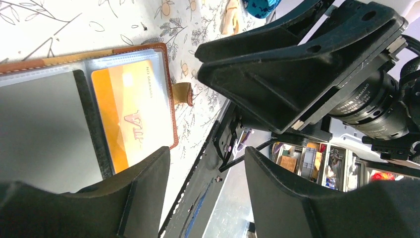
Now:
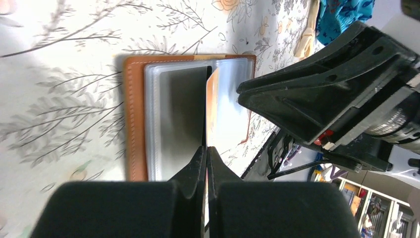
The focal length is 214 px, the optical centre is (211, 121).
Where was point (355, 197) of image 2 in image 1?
[317, 153]
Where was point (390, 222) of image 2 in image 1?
[347, 168]
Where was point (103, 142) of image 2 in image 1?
out of view
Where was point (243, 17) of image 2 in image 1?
out of view
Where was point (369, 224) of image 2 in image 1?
[331, 174]
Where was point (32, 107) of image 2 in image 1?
out of view
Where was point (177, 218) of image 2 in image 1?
on the gripper
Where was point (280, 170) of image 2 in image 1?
[234, 156]
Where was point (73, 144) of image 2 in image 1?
out of view
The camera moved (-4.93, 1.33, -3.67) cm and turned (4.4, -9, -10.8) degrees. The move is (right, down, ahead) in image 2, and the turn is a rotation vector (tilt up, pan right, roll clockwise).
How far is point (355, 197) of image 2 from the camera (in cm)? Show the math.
In image 1: (317, 153)
Lens distortion: small
Corrected for the turn = (317, 153) rotated by (-4.4, 9, 10.8) degrees = (354, 199)
Parallax in y = 199 - 197 = 2 px, too small to triangulate
Estimated depth ~ 352.8 cm
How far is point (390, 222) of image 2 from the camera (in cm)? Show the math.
In image 1: (347, 168)
Lens distortion: small
Corrected for the turn = (347, 168) rotated by (-4.4, 9, 10.8) degrees = (389, 225)
Parallax in y = 225 - 222 = 3 px, too small to triangulate
Estimated depth ~ 329.3 cm
